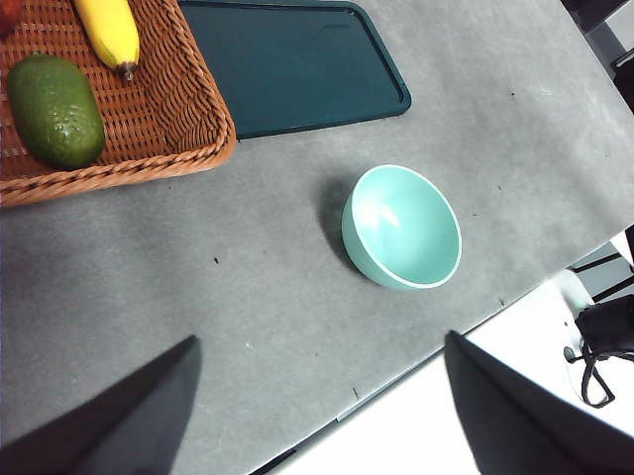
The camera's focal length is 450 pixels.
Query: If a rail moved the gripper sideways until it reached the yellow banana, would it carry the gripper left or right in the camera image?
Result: left
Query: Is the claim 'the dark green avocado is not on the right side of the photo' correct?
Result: yes
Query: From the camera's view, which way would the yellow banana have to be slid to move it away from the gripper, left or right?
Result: left
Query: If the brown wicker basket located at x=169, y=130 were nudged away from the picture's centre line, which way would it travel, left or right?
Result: left
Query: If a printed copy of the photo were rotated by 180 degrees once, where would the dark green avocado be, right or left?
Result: right
